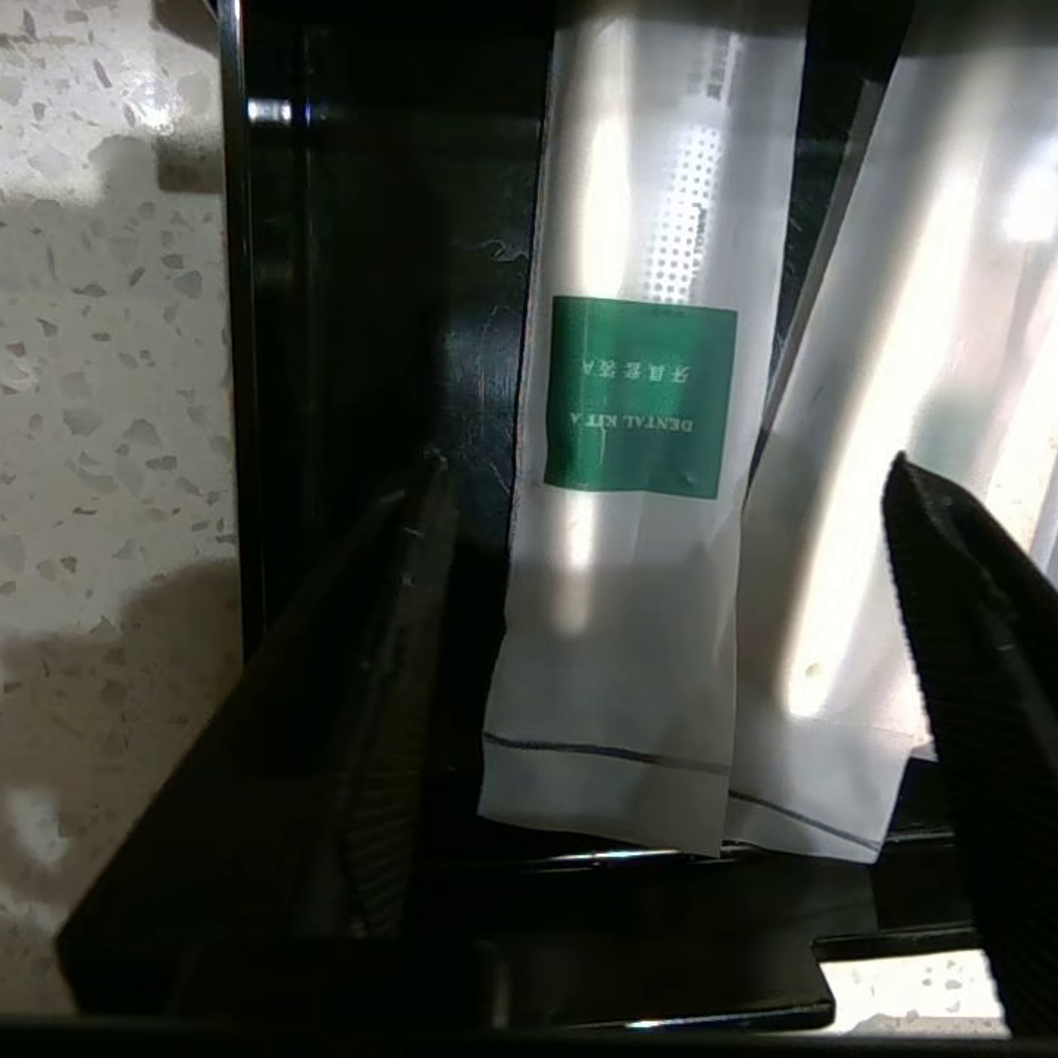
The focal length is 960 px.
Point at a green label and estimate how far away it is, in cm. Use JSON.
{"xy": [641, 354], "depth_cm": 14.1}
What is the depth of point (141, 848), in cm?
6.7
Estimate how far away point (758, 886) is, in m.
0.164
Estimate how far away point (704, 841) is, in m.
0.160
